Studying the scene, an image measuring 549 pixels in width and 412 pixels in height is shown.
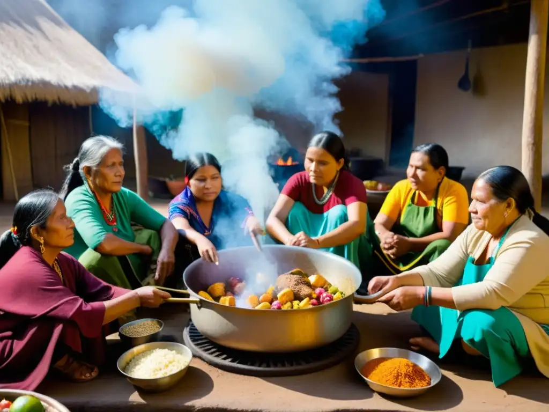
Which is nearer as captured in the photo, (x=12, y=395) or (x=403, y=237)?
(x=12, y=395)

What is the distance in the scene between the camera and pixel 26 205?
8.05 feet

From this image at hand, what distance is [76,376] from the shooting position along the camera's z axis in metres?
2.55

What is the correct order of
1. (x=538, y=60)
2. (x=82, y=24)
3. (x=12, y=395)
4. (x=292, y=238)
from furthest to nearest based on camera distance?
(x=82, y=24)
(x=538, y=60)
(x=292, y=238)
(x=12, y=395)

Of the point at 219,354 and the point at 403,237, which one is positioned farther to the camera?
the point at 403,237

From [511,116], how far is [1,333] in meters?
8.73

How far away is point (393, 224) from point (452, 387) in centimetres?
170

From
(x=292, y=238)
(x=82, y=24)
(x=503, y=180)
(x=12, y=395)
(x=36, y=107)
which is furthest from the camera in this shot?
(x=82, y=24)

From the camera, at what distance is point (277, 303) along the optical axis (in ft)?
9.04

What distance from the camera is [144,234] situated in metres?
3.56

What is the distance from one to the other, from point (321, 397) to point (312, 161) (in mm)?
1902

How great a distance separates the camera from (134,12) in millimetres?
10352

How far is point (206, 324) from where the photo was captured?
2.70 metres

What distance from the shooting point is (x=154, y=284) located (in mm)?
3355

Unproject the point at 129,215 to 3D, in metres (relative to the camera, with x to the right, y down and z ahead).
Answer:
(-1.13, 0.07, 3.58)

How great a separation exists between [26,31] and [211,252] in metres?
7.44

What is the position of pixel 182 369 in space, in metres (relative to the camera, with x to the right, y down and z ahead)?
(-0.50, 0.89, 2.49)

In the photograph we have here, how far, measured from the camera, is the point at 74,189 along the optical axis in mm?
3336

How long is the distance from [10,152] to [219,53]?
5.36 meters

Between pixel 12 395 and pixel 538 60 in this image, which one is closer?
pixel 12 395

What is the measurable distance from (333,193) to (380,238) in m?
0.56

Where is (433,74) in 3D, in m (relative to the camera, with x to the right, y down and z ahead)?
(3.43, -2.84, 9.90)

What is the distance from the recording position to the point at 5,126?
8.18 m
